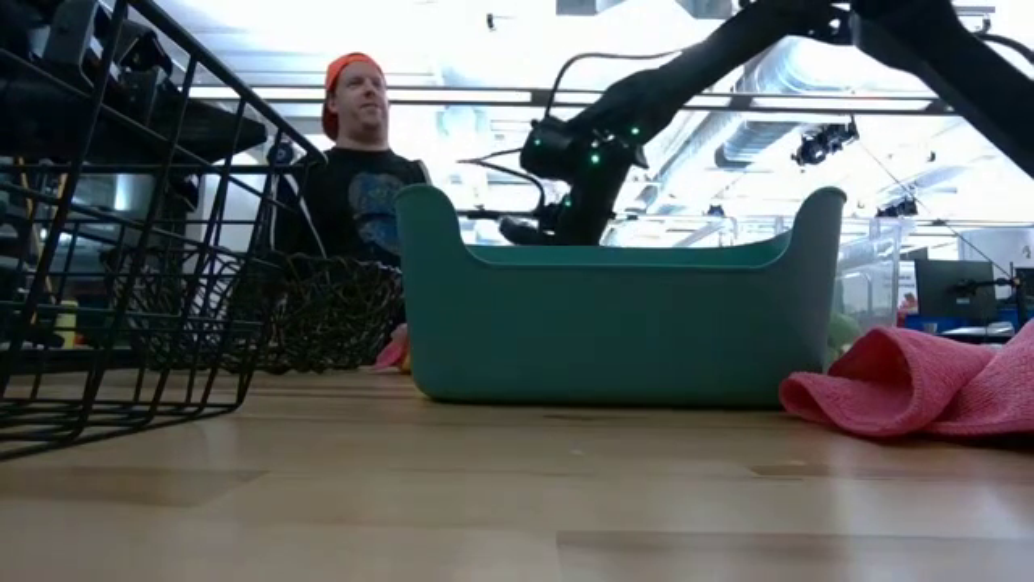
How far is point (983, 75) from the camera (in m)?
0.421
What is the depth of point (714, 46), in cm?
54.2
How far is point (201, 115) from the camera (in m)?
0.391
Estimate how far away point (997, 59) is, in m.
0.418
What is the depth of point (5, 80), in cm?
36.1
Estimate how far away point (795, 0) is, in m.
0.499
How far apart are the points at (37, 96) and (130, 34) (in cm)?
7.6
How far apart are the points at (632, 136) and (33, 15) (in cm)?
53.0
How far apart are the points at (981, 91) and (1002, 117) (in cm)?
2.7
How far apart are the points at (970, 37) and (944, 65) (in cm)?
2.6
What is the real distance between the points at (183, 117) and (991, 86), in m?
0.624
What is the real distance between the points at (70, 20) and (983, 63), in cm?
64.7
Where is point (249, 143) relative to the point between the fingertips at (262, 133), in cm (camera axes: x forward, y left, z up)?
-0.4, 0.8, -0.9
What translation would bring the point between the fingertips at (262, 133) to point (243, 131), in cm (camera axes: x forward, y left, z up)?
-1.0, 1.0, -0.2
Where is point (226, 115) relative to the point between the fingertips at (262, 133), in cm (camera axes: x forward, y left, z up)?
-1.2, 2.1, 1.0
